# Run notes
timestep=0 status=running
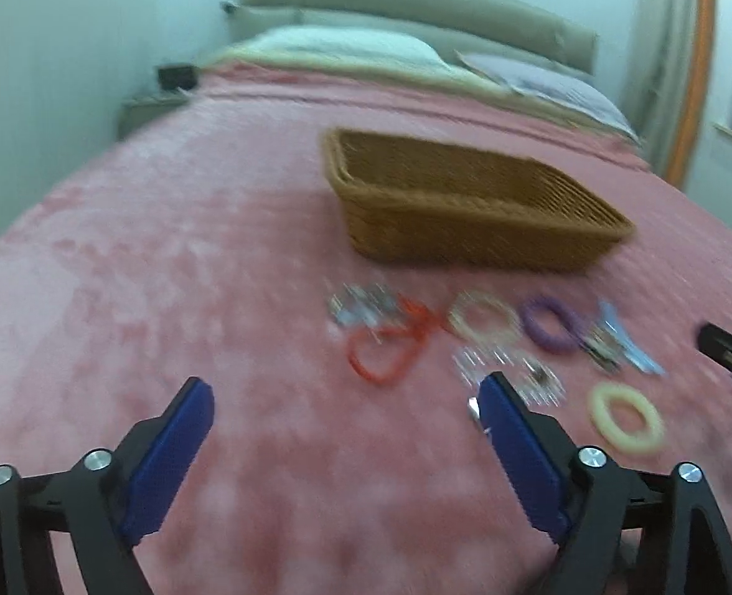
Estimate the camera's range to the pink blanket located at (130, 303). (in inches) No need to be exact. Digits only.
8
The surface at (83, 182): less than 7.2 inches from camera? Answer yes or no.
No
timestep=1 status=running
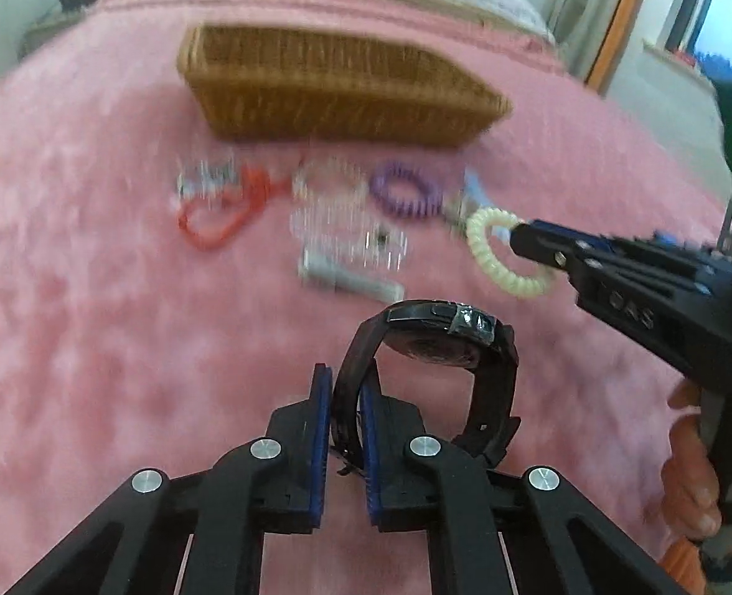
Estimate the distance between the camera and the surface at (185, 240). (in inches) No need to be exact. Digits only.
7
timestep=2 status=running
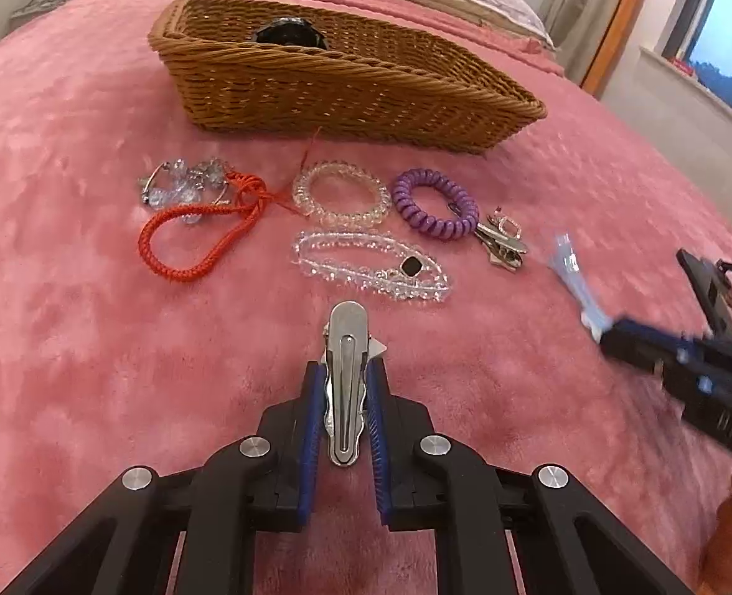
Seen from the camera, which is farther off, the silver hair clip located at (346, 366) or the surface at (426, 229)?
surface at (426, 229)
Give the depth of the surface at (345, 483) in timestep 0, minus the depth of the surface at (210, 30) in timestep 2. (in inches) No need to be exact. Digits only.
-4
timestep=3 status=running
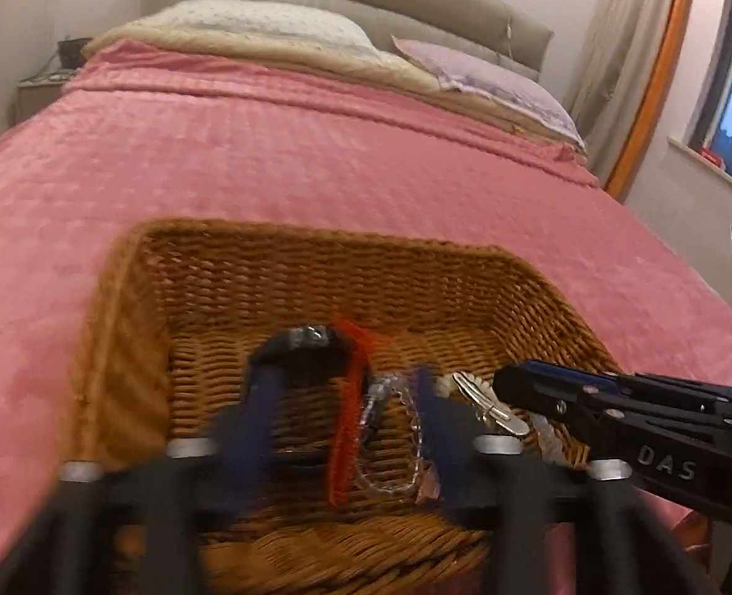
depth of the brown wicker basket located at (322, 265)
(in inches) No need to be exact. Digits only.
9
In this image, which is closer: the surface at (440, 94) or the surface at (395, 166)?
surface at (395, 166)
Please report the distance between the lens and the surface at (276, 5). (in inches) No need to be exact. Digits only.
34
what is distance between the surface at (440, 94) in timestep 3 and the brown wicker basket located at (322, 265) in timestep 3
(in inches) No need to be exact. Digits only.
39
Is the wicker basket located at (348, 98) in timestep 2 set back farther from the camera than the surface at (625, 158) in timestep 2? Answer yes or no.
No
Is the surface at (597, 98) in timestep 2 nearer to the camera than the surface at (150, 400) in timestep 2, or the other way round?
surface at (150, 400) in timestep 2
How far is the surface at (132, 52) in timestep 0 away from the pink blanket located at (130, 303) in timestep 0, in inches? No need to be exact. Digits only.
72
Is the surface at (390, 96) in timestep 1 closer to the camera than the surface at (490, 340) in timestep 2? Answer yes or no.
No
